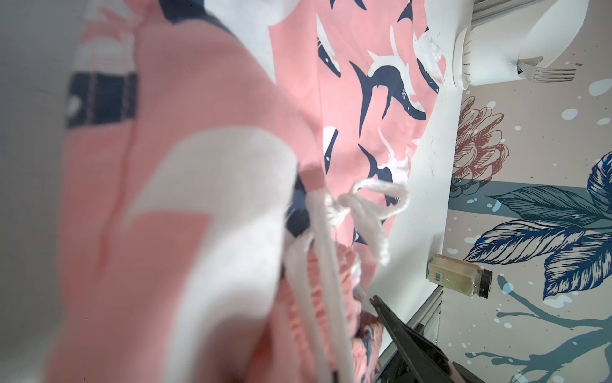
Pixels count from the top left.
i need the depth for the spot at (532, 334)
20 inches
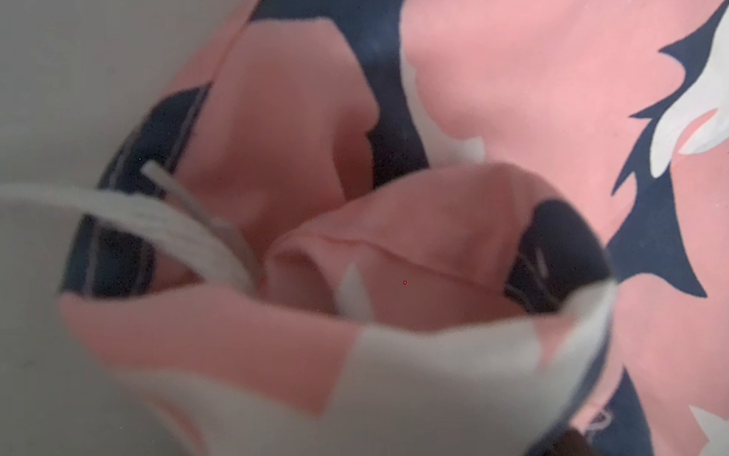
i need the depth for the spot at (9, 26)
3 inches
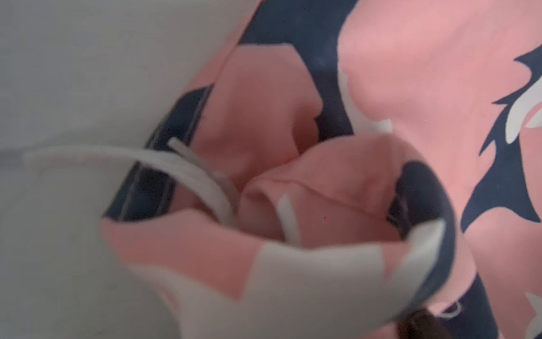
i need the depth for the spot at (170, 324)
4 inches
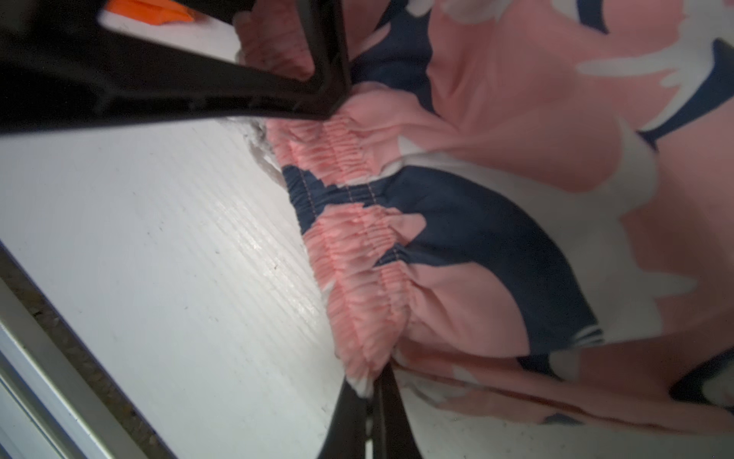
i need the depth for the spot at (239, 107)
3 inches
